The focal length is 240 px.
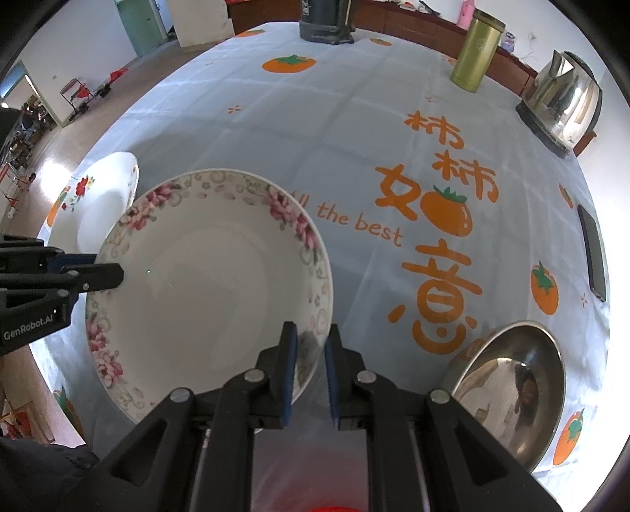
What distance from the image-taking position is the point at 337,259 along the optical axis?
0.18m

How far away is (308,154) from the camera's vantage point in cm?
21.5

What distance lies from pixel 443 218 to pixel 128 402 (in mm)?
285

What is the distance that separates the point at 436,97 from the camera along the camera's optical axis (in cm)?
26.0

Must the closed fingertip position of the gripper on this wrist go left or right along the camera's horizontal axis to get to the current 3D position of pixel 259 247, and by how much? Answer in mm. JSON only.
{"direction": "left", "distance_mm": 33}

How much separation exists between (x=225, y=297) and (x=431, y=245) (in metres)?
0.16

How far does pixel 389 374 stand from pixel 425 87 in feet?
1.34

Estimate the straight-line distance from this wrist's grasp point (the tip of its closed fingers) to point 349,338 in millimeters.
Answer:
43

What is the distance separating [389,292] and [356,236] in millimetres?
50

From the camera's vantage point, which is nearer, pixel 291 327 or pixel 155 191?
pixel 291 327

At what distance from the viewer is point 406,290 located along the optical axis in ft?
0.56

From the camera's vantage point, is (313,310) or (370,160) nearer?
(313,310)

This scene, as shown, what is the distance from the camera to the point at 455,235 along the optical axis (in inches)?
7.22

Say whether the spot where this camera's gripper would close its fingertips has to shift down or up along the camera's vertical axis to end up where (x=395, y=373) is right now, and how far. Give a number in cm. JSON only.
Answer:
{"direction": "down", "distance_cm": 3.7}

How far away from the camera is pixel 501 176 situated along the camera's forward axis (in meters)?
0.21

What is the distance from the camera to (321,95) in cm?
25.2

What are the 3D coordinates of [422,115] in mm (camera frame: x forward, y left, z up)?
(239, -148, 199)

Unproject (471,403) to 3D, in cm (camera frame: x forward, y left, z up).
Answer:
(13.1, -12.4, -10.2)

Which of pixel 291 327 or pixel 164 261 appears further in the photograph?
pixel 164 261

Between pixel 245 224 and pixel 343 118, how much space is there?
18.1 centimetres

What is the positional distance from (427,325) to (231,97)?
35.7 cm

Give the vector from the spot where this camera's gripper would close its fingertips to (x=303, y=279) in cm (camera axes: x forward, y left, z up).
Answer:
(0.6, 0.3, 3.1)

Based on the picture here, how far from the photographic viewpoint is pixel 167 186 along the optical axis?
0.15m

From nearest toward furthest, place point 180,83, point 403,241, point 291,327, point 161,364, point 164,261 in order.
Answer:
point 291,327, point 161,364, point 164,261, point 403,241, point 180,83

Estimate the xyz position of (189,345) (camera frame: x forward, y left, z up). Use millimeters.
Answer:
(146, 81, -52)

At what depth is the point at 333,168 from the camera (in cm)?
20.8

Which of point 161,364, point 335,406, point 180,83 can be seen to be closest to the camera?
point 335,406
